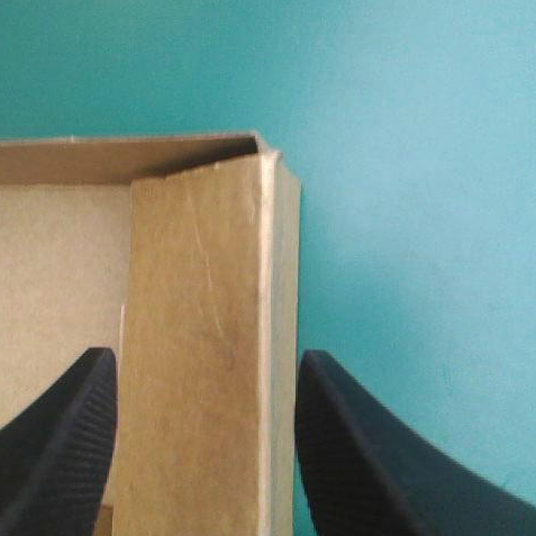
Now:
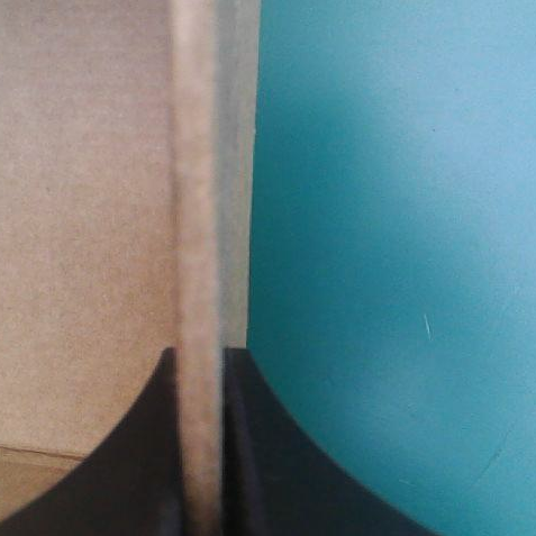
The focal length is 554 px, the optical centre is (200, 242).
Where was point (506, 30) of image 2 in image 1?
[525, 128]
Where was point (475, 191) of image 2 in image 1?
[494, 260]
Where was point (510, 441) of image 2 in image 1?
[514, 480]
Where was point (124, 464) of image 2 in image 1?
on the gripper
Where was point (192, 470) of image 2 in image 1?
moved
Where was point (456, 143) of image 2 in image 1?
[479, 218]
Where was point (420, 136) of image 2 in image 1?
[449, 209]
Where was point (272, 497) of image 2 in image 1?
on the gripper
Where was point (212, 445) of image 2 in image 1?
moved
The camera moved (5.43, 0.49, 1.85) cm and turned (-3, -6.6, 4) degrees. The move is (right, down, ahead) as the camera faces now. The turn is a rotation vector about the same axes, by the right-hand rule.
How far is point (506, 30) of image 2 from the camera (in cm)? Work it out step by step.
Match in image 1: (525, 128)
Lens distortion: small
With the camera's turn undone = (525, 128) rotated by (3, 6.6, -4) degrees = (612, 60)
Disparity in x = 612 - 506 = 106 px
Pixels from centre = 612 - 200 = 412 px
Depth = (focal length * move right - pixels from centre * move ahead) / disparity = (554 * 5.43 - 412 * 1.85) / 106 = (3008.22 - 762.2) / 106 = 2246.02 / 106 = 21.2 cm
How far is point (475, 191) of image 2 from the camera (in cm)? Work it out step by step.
Match in image 1: (494, 260)
Lens distortion: small
With the camera's turn undone = (494, 260) rotated by (3, 6.6, -4) degrees = (581, 207)
Disparity in x = 581 - 475 = 106 px
Pixels from centre = 581 - 200 = 381 px
Depth = (focal length * move right - pixels from centre * move ahead) / disparity = (554 * 5.43 - 381 * 1.85) / 106 = (3008.22 - 704.85) / 106 = 2303.37 / 106 = 21.7 cm
